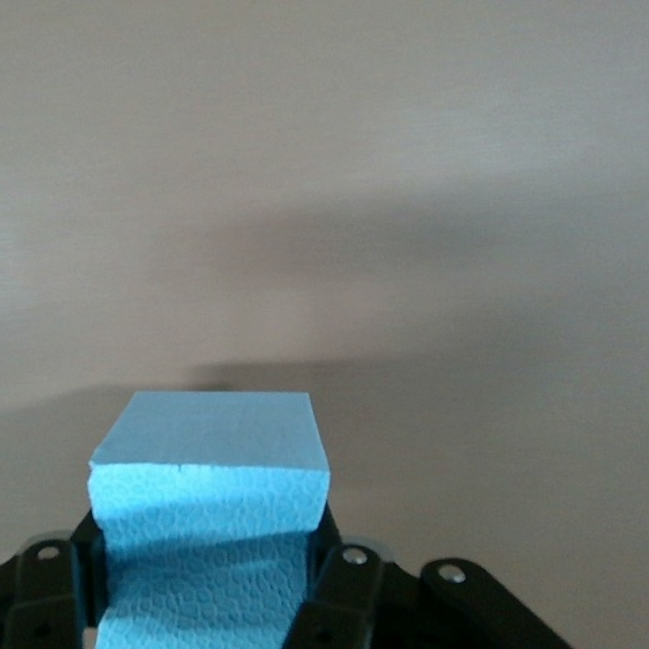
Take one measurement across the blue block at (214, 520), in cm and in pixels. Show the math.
Physical size ≈ 5.1 cm
Edges: (96, 520), (319, 520)
Apparent size = 319 - 96 = 223 px
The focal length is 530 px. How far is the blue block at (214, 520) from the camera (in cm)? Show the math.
Depth = focal length · physical size / apparent size = 530 · 5.1 / 223 = 12.1 cm
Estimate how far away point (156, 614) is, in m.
0.123
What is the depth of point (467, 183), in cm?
22.4
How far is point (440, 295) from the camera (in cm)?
23.0
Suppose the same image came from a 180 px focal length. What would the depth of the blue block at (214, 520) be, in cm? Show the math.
Depth = focal length · physical size / apparent size = 180 · 5.1 / 223 = 4.1 cm
